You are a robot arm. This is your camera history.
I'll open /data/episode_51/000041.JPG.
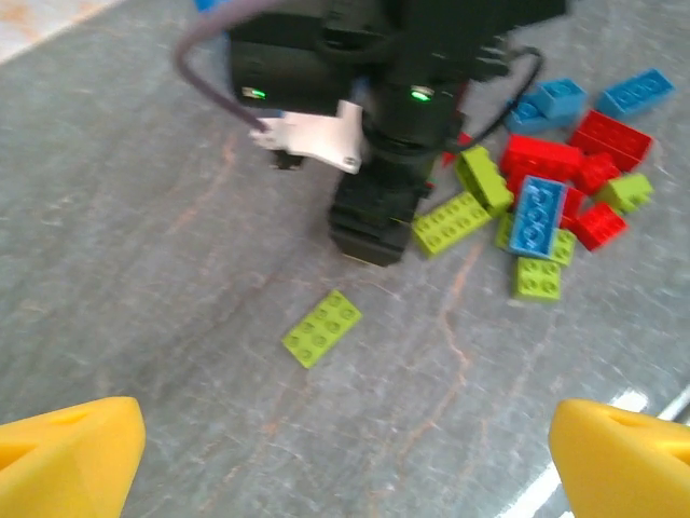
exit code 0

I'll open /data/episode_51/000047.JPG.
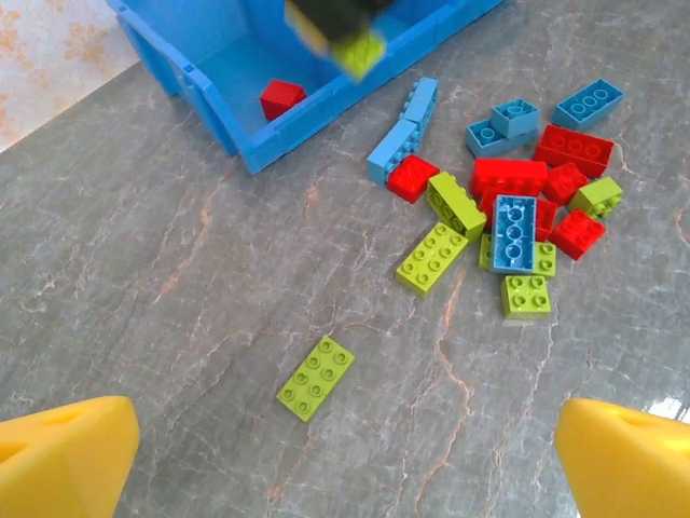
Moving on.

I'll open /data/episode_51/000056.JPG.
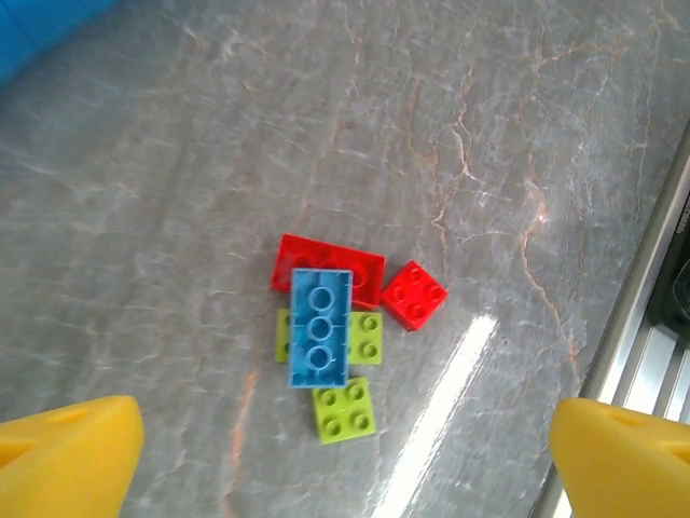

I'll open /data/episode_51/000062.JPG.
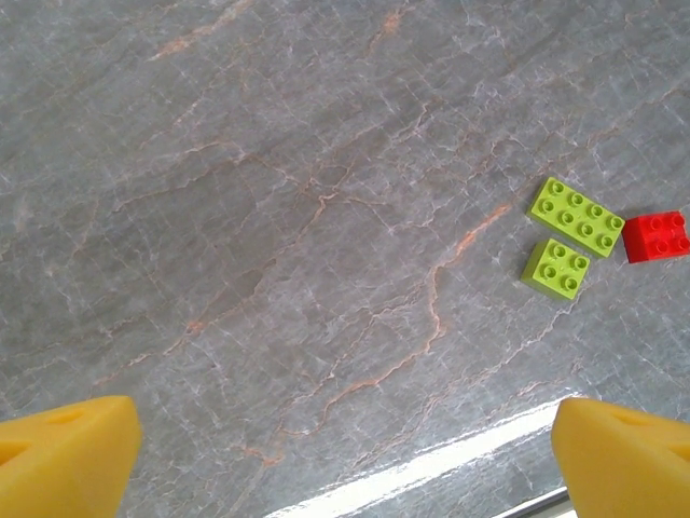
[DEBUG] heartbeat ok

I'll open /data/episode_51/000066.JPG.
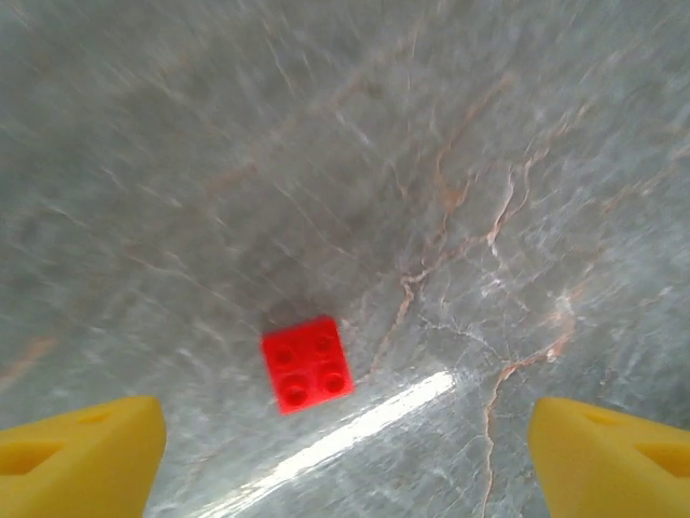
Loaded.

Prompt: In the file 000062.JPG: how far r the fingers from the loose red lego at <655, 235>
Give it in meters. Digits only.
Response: 0.302

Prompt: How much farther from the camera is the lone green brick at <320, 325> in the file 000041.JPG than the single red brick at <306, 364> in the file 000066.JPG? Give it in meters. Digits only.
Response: 0.181

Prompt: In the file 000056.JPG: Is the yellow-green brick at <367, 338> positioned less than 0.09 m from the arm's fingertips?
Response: Nope

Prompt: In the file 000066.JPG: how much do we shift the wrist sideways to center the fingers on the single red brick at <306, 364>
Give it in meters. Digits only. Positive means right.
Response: -0.016

